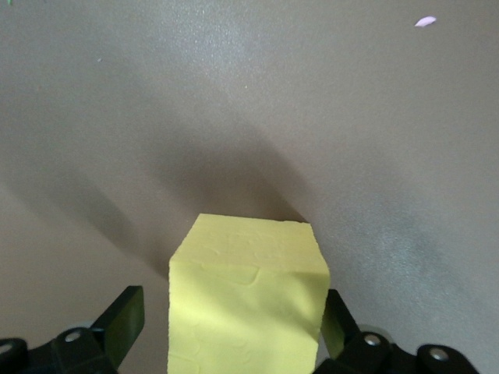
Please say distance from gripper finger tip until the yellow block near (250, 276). 5.3 centimetres
